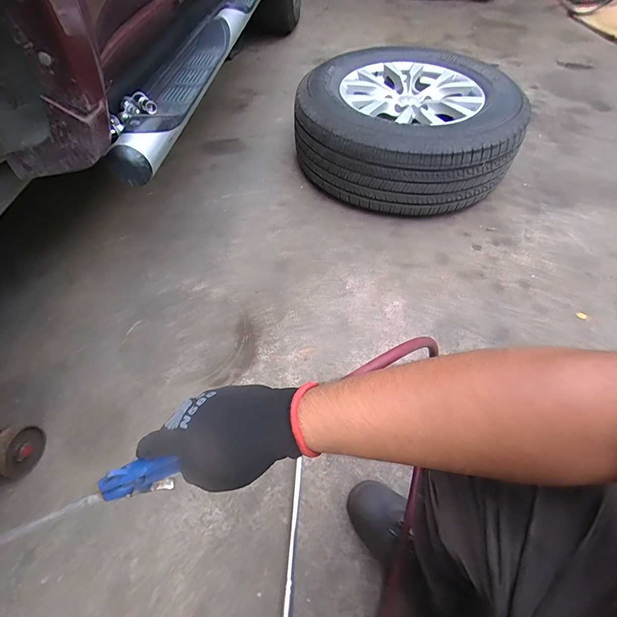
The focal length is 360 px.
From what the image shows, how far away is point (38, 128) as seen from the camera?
0.530m

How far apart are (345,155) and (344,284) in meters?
0.365

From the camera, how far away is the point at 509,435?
0.745ft

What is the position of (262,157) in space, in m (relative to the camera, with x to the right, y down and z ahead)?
(-0.169, -0.560, 1.349)

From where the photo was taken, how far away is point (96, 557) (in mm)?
624

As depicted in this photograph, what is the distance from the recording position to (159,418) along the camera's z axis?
77.9 centimetres

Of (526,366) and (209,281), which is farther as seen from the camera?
(209,281)

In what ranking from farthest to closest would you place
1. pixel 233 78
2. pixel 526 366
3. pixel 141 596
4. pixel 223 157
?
pixel 233 78 → pixel 223 157 → pixel 141 596 → pixel 526 366

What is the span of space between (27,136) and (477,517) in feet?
2.442

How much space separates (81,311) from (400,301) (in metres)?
0.822

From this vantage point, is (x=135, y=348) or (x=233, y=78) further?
(x=233, y=78)

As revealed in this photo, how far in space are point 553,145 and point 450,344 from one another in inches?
36.34

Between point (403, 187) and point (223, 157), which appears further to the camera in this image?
point (223, 157)

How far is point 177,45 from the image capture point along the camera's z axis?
0.945 metres

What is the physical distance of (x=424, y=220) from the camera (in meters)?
1.108

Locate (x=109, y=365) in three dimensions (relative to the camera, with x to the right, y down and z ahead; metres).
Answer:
(-0.460, 0.132, 0.841)

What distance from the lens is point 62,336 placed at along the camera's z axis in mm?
886

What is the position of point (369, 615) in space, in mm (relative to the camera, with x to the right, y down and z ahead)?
(98, 494, 586)

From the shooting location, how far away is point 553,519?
0.940ft

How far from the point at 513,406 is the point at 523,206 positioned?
3.716ft

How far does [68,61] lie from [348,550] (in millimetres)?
812

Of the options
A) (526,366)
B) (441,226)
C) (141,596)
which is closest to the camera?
(526,366)

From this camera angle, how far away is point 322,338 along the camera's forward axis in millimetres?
891
